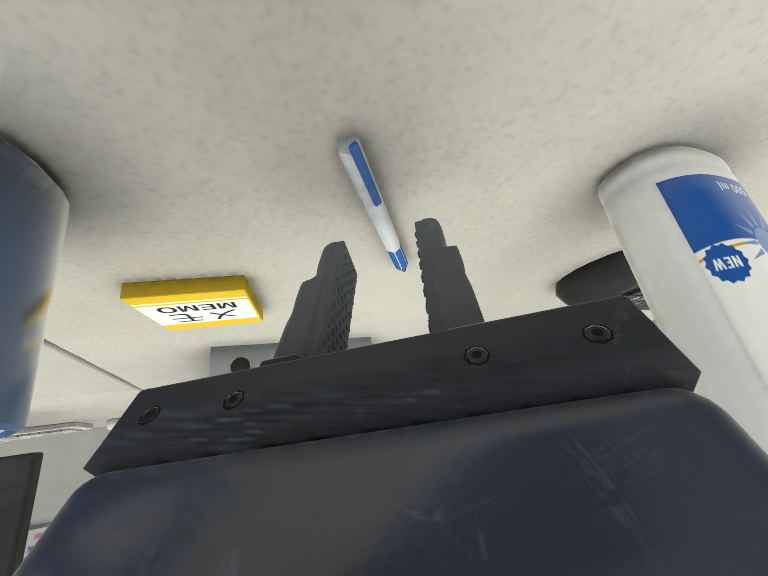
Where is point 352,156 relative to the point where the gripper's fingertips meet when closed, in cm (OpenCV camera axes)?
(-1.2, -3.3, -2.7)

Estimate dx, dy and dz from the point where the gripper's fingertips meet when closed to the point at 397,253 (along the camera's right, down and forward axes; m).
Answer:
(0.009, -0.004, 0.059)

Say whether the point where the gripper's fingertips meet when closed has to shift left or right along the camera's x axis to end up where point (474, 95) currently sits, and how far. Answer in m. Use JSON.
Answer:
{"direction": "right", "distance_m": 0.033}

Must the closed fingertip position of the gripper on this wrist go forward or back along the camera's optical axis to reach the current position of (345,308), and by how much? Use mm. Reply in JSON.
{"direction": "back", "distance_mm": 25}

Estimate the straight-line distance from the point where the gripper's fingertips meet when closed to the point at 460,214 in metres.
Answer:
0.068

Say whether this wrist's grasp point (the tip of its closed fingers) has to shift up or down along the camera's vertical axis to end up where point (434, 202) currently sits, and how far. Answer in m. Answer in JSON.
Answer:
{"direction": "up", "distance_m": 0.029}

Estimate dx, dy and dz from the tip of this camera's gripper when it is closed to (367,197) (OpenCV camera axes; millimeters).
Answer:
(-8, -24, 0)

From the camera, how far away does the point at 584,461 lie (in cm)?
4.2

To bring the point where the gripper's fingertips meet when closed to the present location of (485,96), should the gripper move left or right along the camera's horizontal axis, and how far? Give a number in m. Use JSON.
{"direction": "right", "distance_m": 0.038}

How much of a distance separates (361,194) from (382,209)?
18 mm

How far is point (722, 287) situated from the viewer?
0.139 meters

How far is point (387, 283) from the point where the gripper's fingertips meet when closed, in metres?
0.131

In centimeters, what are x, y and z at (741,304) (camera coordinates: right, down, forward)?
(14.6, 0.7, 13.5)

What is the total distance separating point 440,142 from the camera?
0.466 feet

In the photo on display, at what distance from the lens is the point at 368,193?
15.2cm

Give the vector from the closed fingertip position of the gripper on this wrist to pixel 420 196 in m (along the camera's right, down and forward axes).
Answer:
(0.019, -0.031, 0.021)

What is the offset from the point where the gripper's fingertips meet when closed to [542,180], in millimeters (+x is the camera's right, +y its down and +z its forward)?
(86, -40, 24)

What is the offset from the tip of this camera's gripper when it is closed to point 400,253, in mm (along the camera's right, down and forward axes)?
(11, -5, 62)

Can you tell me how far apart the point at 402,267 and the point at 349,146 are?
0.121 meters
